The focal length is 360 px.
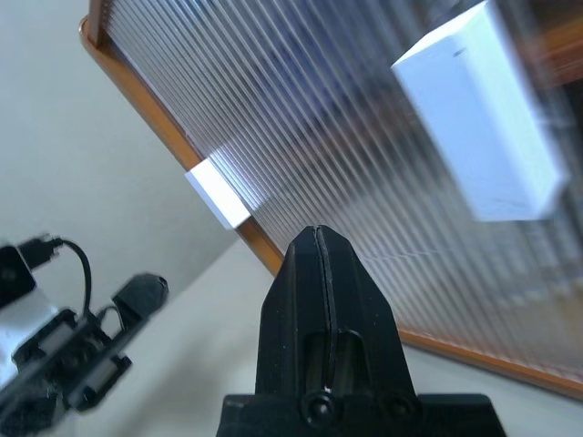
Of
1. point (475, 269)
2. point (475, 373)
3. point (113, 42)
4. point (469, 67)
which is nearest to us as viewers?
point (469, 67)

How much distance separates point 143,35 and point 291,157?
140mm

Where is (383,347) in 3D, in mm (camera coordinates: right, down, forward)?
(18, 24, 67)

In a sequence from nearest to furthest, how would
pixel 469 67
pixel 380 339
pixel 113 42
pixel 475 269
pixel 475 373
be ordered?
1. pixel 380 339
2. pixel 469 67
3. pixel 475 269
4. pixel 475 373
5. pixel 113 42

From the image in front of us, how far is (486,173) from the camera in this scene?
10.9 cm

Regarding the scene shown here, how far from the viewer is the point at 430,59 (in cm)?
9.8

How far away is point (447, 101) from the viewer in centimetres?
10.2

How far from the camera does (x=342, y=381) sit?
2.70 inches

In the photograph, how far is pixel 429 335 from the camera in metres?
0.244

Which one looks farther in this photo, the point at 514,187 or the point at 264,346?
the point at 514,187

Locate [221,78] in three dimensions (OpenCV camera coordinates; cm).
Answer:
(-3.9, -8.4, 21.8)

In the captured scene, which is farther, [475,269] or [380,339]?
[475,269]

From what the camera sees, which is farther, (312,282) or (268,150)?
(268,150)

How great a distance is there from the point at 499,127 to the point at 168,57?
22.0 cm

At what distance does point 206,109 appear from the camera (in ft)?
0.846

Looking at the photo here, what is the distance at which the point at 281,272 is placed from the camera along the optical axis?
8.4 centimetres

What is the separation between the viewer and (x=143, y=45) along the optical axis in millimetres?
258

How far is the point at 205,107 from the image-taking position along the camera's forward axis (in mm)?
257

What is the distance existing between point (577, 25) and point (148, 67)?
0.274 meters

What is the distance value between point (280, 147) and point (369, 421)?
186 mm

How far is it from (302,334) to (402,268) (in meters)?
0.161

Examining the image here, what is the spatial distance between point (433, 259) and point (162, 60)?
0.735ft

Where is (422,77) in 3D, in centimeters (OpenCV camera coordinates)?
(4.0, -4.1, 10.4)
